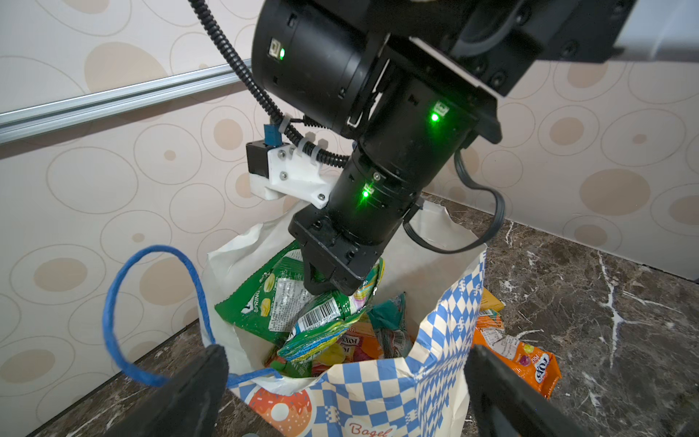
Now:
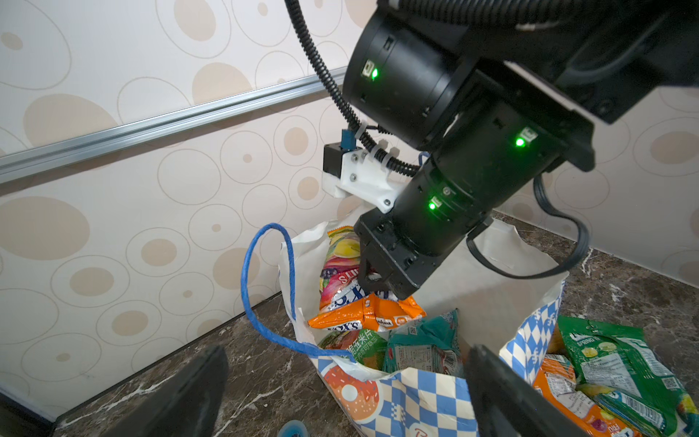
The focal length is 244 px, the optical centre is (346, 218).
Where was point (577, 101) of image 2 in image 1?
[474, 74]
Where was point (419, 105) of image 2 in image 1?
[333, 86]
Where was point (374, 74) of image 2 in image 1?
[281, 54]
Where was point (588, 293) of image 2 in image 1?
[511, 261]
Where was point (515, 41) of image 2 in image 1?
[413, 15]
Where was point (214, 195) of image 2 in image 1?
[131, 200]
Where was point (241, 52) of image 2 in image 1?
[148, 31]
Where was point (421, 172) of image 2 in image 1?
[350, 161]
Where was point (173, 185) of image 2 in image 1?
[72, 192]
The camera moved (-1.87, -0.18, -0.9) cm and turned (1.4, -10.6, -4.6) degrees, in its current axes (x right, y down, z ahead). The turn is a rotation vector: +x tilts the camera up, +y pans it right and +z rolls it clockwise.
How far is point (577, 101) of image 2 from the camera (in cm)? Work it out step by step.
Same point in image 1: (474, 74)
Lens distortion: small, but non-square pixels can throw off triangulation
Estimated depth: about 10.3 cm
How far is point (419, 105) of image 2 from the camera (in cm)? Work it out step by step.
Same point in image 1: (333, 86)
Lens distortion: small, but non-square pixels can throw off triangulation
Estimated depth: about 13.4 cm
